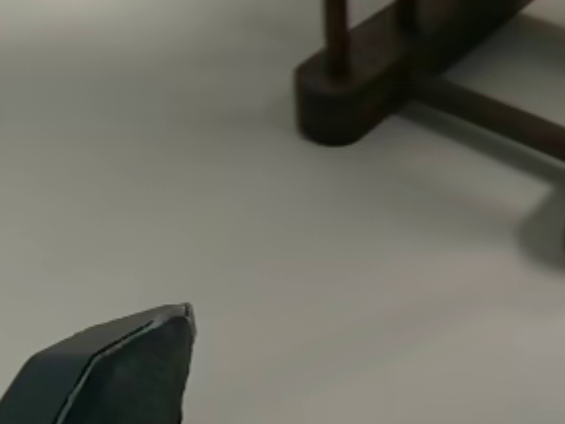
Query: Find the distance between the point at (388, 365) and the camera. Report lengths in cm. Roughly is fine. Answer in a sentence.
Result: The estimated depth of the point at (388, 365) from the camera is 18 cm.
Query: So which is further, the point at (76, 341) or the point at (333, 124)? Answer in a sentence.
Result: Seen from the camera, of the point at (76, 341) and the point at (333, 124) the further one is the point at (333, 124).
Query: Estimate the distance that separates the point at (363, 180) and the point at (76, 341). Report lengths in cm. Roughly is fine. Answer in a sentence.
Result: The 3D distance between the point at (363, 180) and the point at (76, 341) comes to 15 cm.
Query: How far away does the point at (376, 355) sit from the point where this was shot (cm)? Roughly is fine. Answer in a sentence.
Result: Relative to the camera, the point at (376, 355) sits at a depth of 18 cm.
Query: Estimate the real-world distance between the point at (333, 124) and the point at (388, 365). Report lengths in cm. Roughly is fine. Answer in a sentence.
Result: Taking depth into account, the point at (333, 124) and the point at (388, 365) are 9 cm apart.
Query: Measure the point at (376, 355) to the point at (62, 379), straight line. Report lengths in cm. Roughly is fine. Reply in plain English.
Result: Straight-line distance, the point at (376, 355) to the point at (62, 379): 11 cm.
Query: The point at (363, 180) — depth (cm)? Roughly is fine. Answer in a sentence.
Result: The depth at the point at (363, 180) is 23 cm.
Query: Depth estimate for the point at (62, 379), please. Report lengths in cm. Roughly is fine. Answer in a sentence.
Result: The camera sees the point at (62, 379) at a depth of 7 cm.
